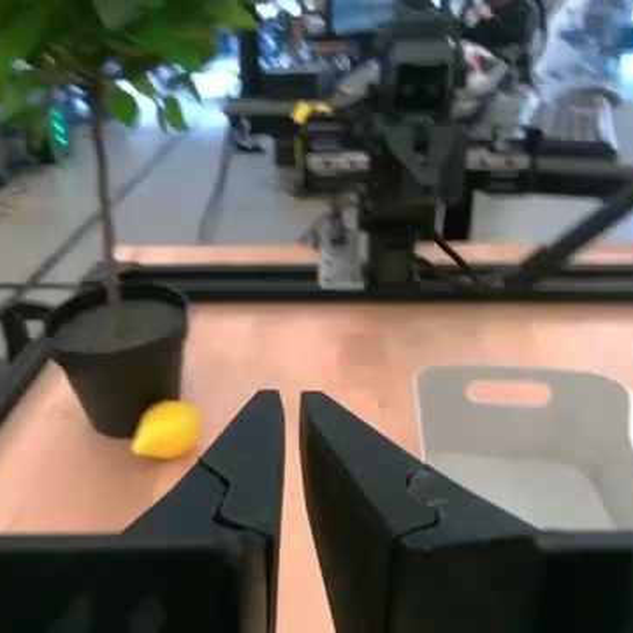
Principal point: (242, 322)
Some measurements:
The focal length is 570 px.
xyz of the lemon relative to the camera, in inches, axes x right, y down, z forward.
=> (-2.4, 3.3, 17.4)
